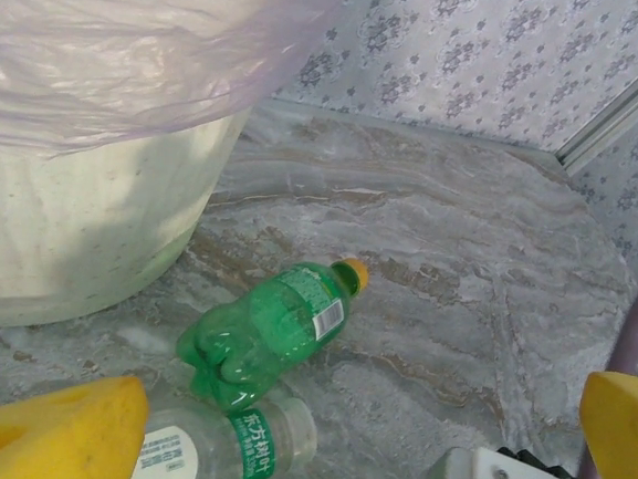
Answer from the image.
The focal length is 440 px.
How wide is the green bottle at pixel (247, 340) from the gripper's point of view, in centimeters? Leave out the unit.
5.7
